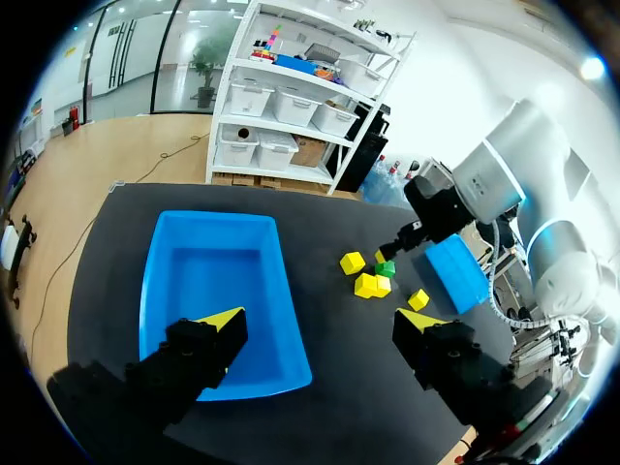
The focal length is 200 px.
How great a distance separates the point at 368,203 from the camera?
0.598 meters

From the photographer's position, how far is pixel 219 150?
1.328 meters

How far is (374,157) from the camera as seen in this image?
5.888ft

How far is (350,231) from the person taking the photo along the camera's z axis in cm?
46.9

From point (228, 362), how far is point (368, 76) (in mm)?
1654

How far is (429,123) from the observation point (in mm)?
2085

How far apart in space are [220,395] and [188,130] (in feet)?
8.121

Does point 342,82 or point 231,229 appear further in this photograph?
point 342,82

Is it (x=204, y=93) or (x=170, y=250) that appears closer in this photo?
(x=170, y=250)

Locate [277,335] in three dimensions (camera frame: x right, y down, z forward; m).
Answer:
(-0.054, 0.127, 0.237)

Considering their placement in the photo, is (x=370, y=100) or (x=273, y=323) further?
(x=370, y=100)

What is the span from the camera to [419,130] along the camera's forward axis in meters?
2.147

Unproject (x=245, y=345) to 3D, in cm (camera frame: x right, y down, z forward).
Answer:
(-9.4, 13.8, 22.2)

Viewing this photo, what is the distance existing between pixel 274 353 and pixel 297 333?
6.6 centimetres

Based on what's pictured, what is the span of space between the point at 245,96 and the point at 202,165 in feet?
2.388

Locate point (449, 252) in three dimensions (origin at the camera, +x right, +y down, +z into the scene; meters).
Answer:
(0.350, 0.041, 0.467)

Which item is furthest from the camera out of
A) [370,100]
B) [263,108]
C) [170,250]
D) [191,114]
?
[191,114]

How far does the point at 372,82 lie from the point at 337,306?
1.563 meters

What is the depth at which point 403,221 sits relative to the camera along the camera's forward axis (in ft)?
2.044

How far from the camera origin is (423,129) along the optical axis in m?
2.140

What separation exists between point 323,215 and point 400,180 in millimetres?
1734

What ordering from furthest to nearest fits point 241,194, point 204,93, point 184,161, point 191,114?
point 191,114 > point 204,93 > point 184,161 > point 241,194

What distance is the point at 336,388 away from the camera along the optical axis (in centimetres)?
22.4
